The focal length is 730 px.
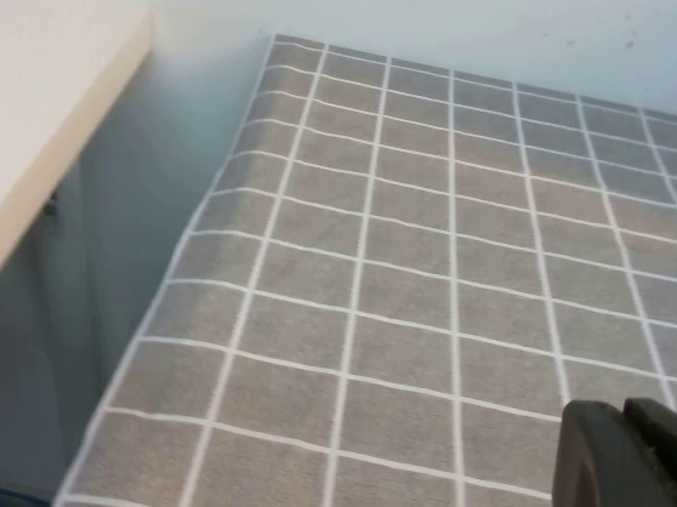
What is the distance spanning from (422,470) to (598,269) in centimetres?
18.4

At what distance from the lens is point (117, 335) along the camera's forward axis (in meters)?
0.824

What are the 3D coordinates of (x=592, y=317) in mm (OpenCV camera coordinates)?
(131, 33, 380)

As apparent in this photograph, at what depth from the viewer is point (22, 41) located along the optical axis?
0.508 m

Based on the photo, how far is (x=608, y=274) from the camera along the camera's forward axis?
41.2 centimetres

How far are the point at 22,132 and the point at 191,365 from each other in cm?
20.4

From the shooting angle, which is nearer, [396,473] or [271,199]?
[396,473]

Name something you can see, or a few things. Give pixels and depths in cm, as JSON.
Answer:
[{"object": "pale desk", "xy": [21, 114], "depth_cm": 43.9}]

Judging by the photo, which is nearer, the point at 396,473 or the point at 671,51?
the point at 396,473

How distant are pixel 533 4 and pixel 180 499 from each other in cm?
44.8

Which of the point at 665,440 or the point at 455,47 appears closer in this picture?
the point at 665,440

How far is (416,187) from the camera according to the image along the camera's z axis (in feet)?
1.476

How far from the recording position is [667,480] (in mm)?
85

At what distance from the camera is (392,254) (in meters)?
0.394

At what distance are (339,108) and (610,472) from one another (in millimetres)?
444

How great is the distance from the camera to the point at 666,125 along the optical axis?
573mm

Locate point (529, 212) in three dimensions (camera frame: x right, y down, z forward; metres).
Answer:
(0.116, -0.025, 0.448)

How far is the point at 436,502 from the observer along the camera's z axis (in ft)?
0.915
